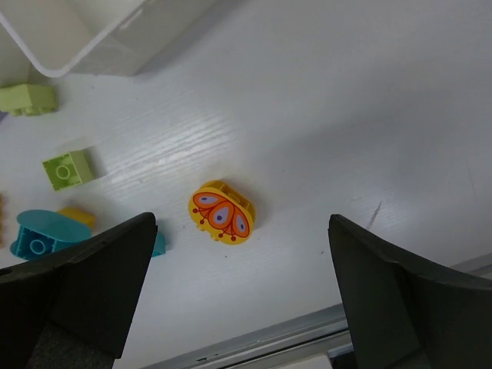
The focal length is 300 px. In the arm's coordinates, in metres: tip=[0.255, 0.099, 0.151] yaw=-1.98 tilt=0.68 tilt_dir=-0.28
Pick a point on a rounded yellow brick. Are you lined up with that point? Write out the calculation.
Rounded yellow brick: at (221, 211)
Where the gripper would land if it went straight down: (263, 173)
Gap right in the picture: about -0.034 m
Gap up in the picture: about -0.029 m
Picture right, in the arm's axes = (cos(yaw), sin(yaw)) = (cos(-1.98), sin(-1.98)) = (-0.398, -0.917)
Picture up, in the arm's axes = (-sin(yaw), cos(yaw)) = (0.917, -0.398)
Move = gap right * picture right + gap up * picture up = -0.034 * (-0.398, -0.917) + (-0.029) * (0.917, -0.398) = (-0.013, 0.043) m
New position = tip + move = (0.255, 0.099) + (-0.013, 0.043) = (0.242, 0.142) m
Length of the move = sqrt((-0.013)^2 + 0.043^2) = 0.045 m
Lined up (within 0.02 m)? 0.045 >= 0.02, so no
